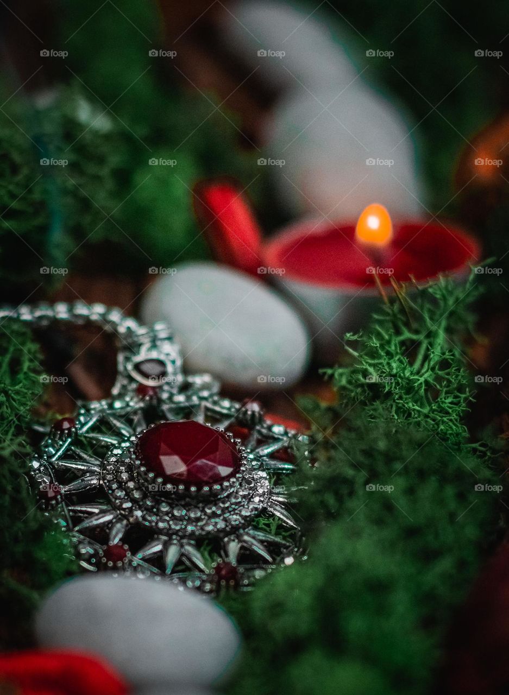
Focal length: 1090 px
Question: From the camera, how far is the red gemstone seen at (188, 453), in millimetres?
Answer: 164 mm

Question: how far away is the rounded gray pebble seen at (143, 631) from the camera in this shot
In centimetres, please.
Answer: 14.2 cm

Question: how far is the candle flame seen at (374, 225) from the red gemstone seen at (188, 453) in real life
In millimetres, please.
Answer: 64 mm

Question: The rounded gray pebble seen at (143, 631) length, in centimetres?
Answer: 2.6 cm

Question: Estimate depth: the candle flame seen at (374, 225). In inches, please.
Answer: 8.0 in

